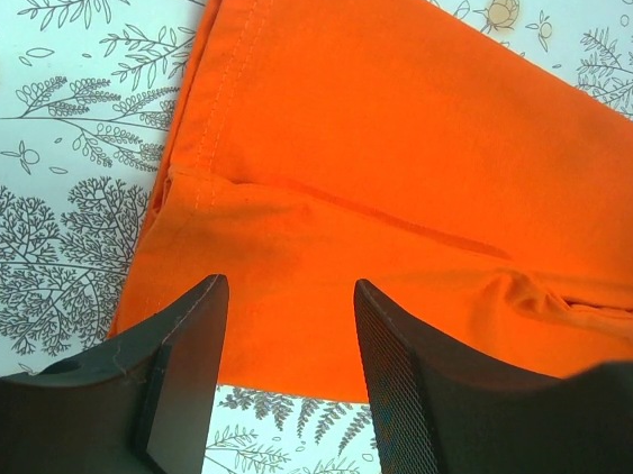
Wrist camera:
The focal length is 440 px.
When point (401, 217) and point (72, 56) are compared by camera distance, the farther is point (401, 217).
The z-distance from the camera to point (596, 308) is 29.4 cm.
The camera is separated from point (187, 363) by 9.4 cm.
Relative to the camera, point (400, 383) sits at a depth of 8.4 cm.
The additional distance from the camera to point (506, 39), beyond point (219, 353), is 9.3 cm.
